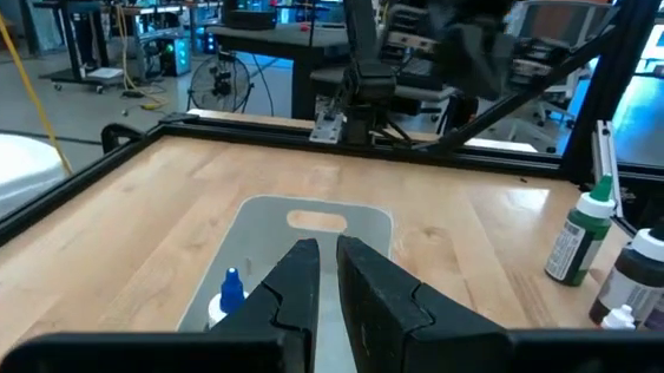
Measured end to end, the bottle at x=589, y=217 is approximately 11.7cm.
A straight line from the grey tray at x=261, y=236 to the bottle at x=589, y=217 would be 31.5cm long.
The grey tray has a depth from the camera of 38.0cm.
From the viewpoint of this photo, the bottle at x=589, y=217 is 36.1cm away.
